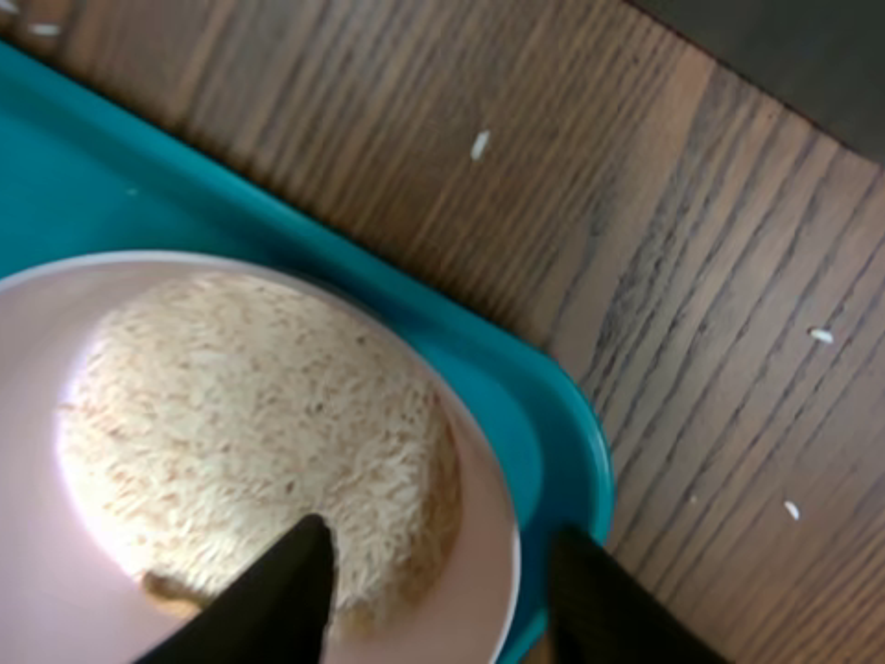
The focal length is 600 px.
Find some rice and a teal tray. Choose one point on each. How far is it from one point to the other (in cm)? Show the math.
Rice: pixel (253, 417), depth ~ 14.1 cm
Teal tray: pixel (11, 176), depth ~ 13.2 cm
Difference across the image ~ 7.5 cm
Depth difference = 14.1 - 13.2 = 0.9 cm
Distance = sqrt(difference across the image**2 + depth difference**2) = sqrt(7.5**2 + 0.9**2) = 7.6 cm
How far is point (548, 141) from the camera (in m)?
0.133
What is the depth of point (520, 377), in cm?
13.8
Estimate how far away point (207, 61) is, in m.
0.127
